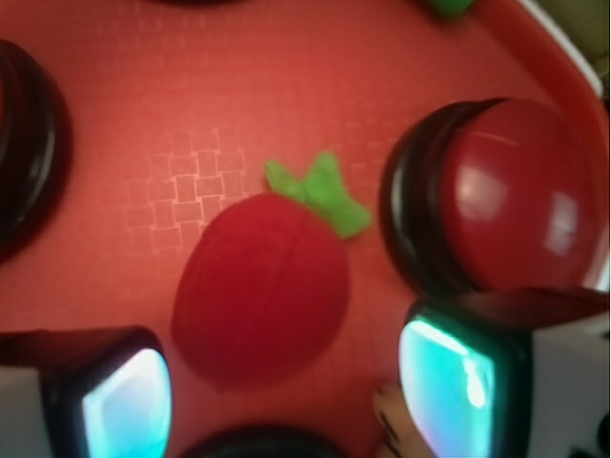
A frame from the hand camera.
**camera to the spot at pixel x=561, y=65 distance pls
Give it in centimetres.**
Approximately 13.7 centimetres.

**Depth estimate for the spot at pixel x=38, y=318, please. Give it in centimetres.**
Maybe 10.0 centimetres.

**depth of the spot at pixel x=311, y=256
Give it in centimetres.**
That's 7.7 centimetres.

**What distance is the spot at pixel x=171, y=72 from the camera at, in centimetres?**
11.3 centimetres.

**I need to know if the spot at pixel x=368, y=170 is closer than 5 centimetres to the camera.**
No

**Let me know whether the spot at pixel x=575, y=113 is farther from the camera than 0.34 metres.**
No

